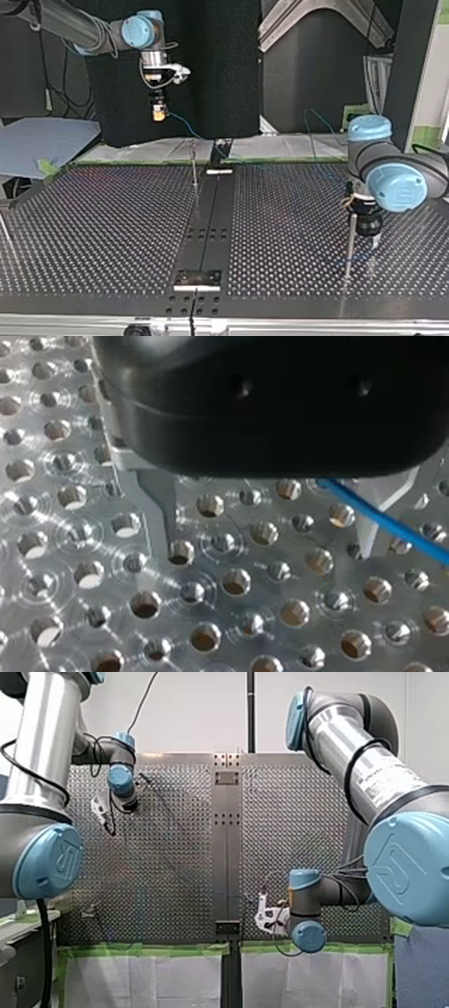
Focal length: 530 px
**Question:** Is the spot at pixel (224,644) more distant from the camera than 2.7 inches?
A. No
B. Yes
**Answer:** B.

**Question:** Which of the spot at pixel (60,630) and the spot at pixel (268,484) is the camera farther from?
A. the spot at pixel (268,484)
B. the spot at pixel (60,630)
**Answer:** A.

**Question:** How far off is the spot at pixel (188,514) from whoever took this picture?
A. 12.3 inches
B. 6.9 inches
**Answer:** B.

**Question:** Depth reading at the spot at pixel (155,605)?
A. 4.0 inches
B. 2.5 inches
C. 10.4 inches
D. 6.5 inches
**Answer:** D.

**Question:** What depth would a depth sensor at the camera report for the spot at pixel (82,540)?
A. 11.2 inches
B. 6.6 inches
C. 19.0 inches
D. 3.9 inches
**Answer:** B.

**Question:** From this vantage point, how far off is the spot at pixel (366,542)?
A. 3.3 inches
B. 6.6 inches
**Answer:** B.

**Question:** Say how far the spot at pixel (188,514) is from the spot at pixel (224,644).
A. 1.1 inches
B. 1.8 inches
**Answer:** B.

